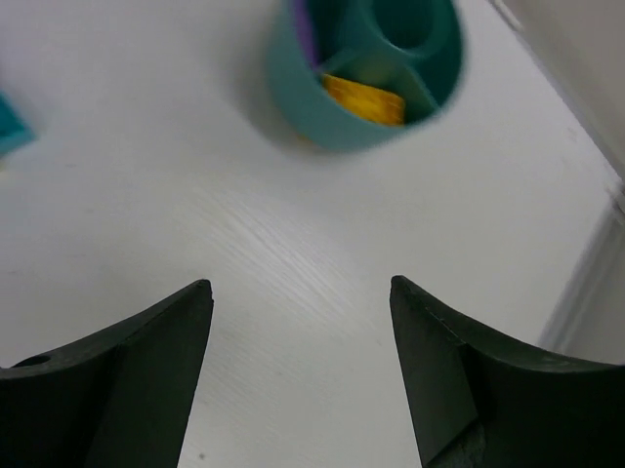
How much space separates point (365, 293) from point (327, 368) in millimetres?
76

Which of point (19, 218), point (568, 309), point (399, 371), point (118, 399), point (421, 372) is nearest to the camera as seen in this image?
point (118, 399)

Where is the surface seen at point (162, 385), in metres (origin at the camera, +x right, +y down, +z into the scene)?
(-0.040, 0.039, 0.100)

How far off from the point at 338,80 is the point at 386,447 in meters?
0.328

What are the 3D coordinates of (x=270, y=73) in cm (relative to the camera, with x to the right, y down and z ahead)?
(-3.5, -13.0, 30.5)

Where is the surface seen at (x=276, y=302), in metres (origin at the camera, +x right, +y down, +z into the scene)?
(-0.032, 0.057, 0.332)

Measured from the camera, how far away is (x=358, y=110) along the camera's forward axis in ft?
0.950

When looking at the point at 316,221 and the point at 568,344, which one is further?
the point at 568,344

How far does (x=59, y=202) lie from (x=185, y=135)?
0.345 feet

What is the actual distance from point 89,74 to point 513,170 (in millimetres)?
431

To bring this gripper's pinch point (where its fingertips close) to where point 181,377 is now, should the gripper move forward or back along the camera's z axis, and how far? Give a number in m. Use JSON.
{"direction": "back", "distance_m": 0.036}

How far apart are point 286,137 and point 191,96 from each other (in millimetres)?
86

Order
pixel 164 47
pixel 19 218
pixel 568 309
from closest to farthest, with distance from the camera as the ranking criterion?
pixel 19 218 → pixel 164 47 → pixel 568 309

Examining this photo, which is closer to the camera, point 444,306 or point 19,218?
point 444,306

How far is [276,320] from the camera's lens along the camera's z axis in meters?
0.331

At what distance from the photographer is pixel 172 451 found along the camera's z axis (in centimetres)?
10.7

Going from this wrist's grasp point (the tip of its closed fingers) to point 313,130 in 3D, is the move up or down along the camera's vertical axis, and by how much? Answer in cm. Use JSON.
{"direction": "up", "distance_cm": 10.3}

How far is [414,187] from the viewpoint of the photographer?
391 mm

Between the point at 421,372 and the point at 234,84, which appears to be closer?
the point at 421,372

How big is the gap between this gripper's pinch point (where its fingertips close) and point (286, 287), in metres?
0.189

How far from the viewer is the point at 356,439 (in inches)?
13.83

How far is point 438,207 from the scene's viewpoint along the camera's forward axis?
40.0 cm

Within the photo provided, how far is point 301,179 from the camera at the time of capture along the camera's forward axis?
347mm

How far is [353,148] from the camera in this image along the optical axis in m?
0.323

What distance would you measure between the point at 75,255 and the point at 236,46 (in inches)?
8.49

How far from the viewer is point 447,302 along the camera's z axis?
1.304 ft

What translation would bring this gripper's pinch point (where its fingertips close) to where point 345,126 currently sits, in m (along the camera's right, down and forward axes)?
(0.027, -0.099, 0.129)
